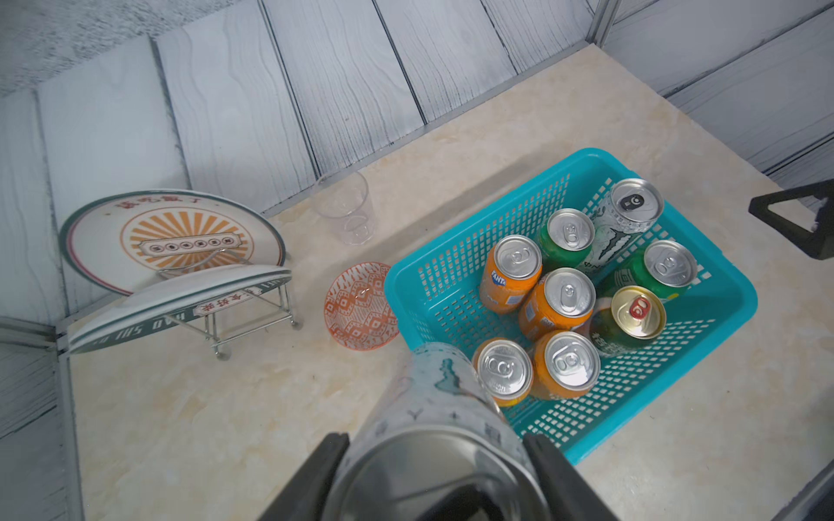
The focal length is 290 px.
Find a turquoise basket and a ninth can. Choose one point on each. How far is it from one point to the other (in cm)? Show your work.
Turquoise basket: pixel (432, 281), depth ≈ 39.6 cm
Ninth can: pixel (514, 257), depth ≈ 33.2 cm
Difference in the image plane ≈ 9.4 cm
Depth difference = 39.6 − 33.2 = 6.4 cm
Distance = √(difference in the image plane² + depth difference²) = √(9.4² + 6.4²) = 11.4 cm
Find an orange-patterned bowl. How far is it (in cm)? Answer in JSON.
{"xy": [360, 321], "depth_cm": 42.4}
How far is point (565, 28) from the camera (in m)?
0.591
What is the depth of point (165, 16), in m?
0.306
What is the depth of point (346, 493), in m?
0.064
